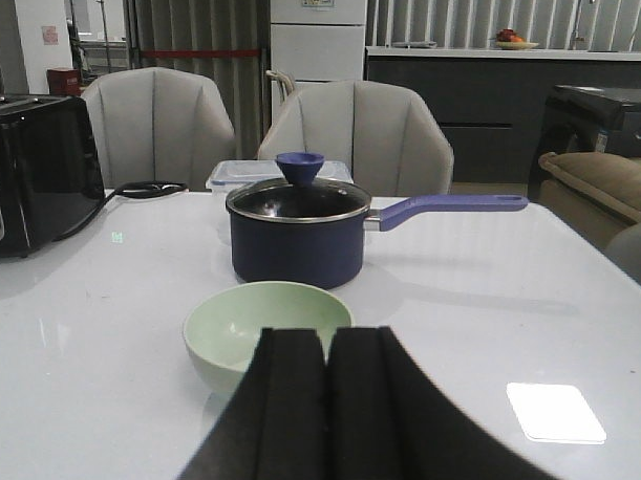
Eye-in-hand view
The distance between the lens and pixel <226, 127> is 148.4 centimeters.
The direct distance between pixel <187, 130> and pixel <564, 281> works out to 118.0 centimeters.
From where the picture was taken, pixel <118, 110> is about 150.1 centimeters away.
The Euclidean distance from pixel <91, 337> to pixel <140, 209> measures 38.8 centimeters.
For pixel <564, 281> versus pixel <91, 337>, the deeper object is pixel <564, 281>.
Between pixel <187, 130> and pixel <140, 209>, the lens is nearest to pixel <140, 209>.
Looking through the camera, pixel <27, 304> is about 54.8 centimeters away.
